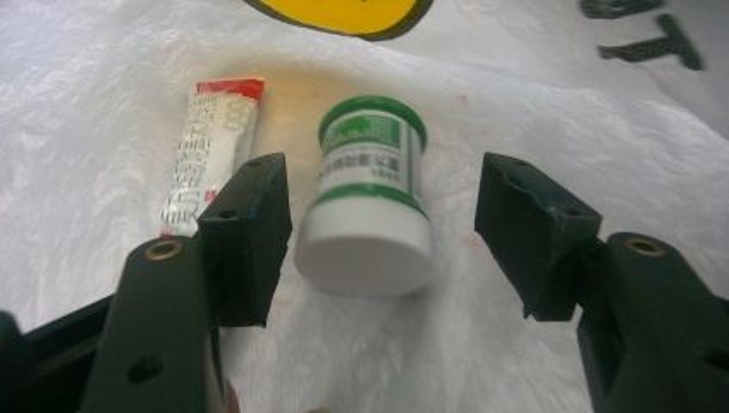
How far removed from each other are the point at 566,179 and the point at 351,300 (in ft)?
0.35

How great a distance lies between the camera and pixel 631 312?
61 millimetres

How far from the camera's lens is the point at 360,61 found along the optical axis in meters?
0.19

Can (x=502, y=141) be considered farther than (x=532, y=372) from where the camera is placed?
Yes

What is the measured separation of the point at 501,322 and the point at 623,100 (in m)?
0.15

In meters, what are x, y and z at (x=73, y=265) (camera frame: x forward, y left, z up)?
(0.116, 0.092, -0.019)

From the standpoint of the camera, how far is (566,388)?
113mm

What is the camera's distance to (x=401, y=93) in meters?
0.18

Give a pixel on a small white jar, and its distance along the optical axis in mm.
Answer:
(368, 207), 97 mm

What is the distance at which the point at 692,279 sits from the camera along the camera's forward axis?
2.57 inches

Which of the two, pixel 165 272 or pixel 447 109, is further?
pixel 447 109

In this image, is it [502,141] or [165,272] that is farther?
[502,141]

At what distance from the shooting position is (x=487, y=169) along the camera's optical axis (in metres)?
0.10

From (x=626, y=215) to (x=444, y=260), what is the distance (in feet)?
0.28

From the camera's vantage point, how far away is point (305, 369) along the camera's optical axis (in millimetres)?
108

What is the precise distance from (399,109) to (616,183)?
10.9 centimetres

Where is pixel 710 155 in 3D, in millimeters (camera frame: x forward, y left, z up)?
(178, -166, 25)

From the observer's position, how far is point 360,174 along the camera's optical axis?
103 mm
